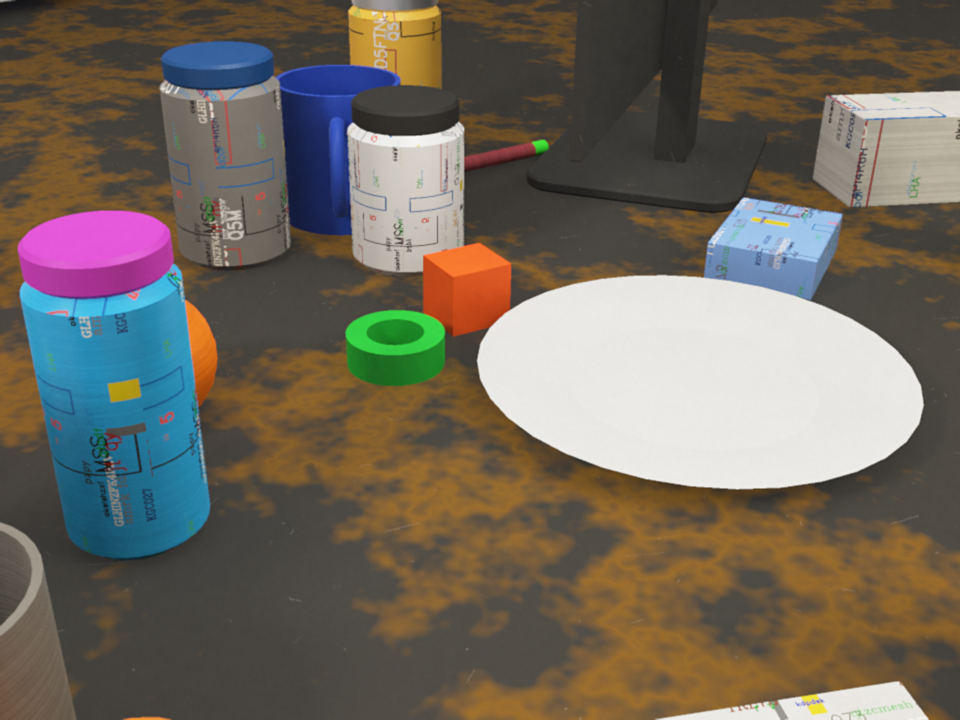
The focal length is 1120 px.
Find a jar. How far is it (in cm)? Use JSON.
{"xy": [116, 381], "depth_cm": 42.4}
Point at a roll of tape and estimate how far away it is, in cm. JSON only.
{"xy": [395, 358], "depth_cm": 59.4}
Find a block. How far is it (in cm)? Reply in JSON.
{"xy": [466, 288], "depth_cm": 64.5}
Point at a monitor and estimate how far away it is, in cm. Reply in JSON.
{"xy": [629, 148], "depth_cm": 94.5}
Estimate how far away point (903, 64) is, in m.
1.265
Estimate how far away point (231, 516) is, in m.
0.498
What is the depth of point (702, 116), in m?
1.069
